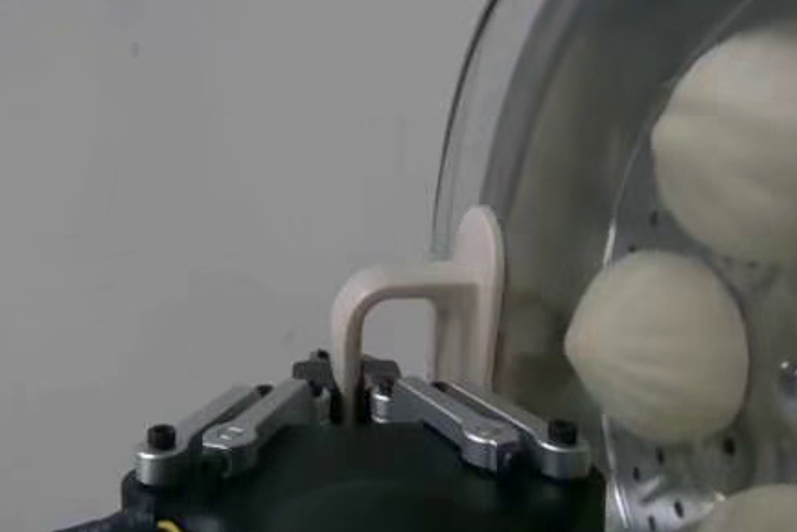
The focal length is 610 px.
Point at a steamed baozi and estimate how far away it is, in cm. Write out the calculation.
Position in the image: (658, 346)
Opposite edges: (614, 264), (709, 436)
Apparent size = √((709 − 614)² + (436 − 264)²) = 196 px
Actual size ≈ 7.8 cm
Distance from the camera = focal length × actual size / apparent size = 610 × 7.8 / 196 = 24.3 cm
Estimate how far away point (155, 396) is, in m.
0.512
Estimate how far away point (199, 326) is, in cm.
50.7
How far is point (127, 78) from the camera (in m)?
0.481
